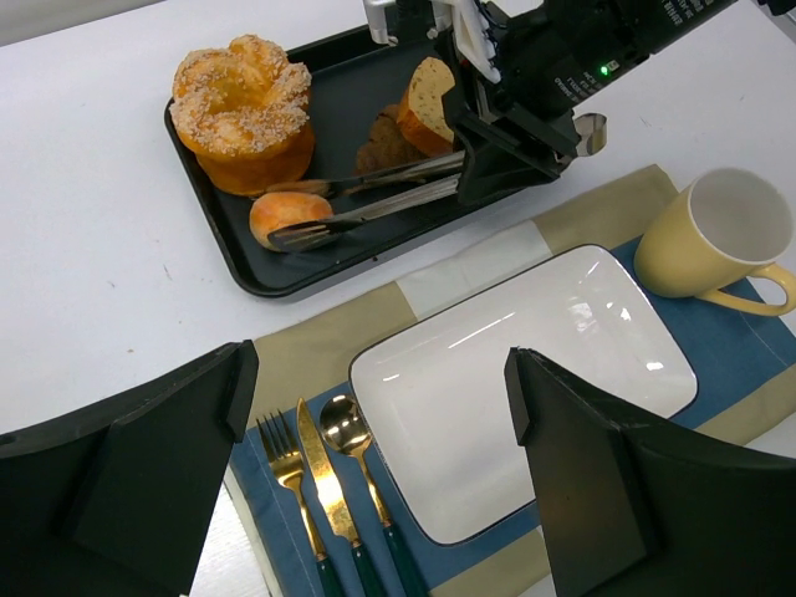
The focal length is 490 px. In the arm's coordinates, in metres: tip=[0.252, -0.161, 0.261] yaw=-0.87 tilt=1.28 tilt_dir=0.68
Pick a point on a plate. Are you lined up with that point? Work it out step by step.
Plate: pixel (429, 386)
Spot straight below the gripper: (368, 447)
Error right in the image ≈ 0.046 m
Error up in the image ≈ 0.046 m
Image right, in the arm's axes = (cos(yaw), sin(yaw)) = (cos(-0.87), sin(-0.87)) = (0.645, -0.764)
Image up, in the arm's axes = (-sin(yaw), cos(yaw)) = (0.764, 0.645)
Move = error right × image right + error up × image up = 0.046 × (0.645, -0.764) + 0.046 × (0.764, 0.645) = (0.065, -0.005) m
New position = tip + move = (0.252, -0.161) + (0.065, -0.005) = (0.317, -0.166) m
Length of the move = √(0.065² + (-0.005)²) = 0.065 m
Lined up (within 0.02 m)? 0.065 ≥ 0.02, so no
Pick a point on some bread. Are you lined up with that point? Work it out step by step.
Bread: pixel (421, 118)
Spot straight below the gripper: (368, 447)
Error right in the image ≈ 0.032 m
Error up in the image ≈ 0.246 m
Image right, in the arm's axes = (cos(yaw), sin(yaw)) = (cos(-0.87), sin(-0.87)) = (0.645, -0.764)
Image up, in the arm's axes = (-sin(yaw), cos(yaw)) = (0.764, 0.645)
Move = error right × image right + error up × image up = 0.032 × (0.645, -0.764) + 0.246 × (0.764, 0.645) = (0.209, 0.134) m
New position = tip + move = (0.252, -0.161) + (0.209, 0.134) = (0.461, -0.027) m
Length of the move = √(0.209² + 0.134²) = 0.248 m
Lined up (within 0.02 m)? 0.248 ≥ 0.02, so no
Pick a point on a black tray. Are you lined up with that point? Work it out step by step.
Black tray: pixel (361, 75)
Spot straight below the gripper: (368, 447)
Error right in the image ≈ -0.021 m
Error up in the image ≈ 0.375 m
Image right, in the arm's axes = (cos(yaw), sin(yaw)) = (cos(-0.87), sin(-0.87)) = (0.645, -0.764)
Image up, in the arm's axes = (-sin(yaw), cos(yaw)) = (0.764, 0.645)
Move = error right × image right + error up × image up = -0.021 × (0.645, -0.764) + 0.375 × (0.764, 0.645) = (0.273, 0.258) m
New position = tip + move = (0.252, -0.161) + (0.273, 0.258) = (0.525, 0.097) m
Length of the move = √(0.273² + 0.258²) = 0.376 m
Lined up (within 0.02 m)? 0.376 ≥ 0.02, so no
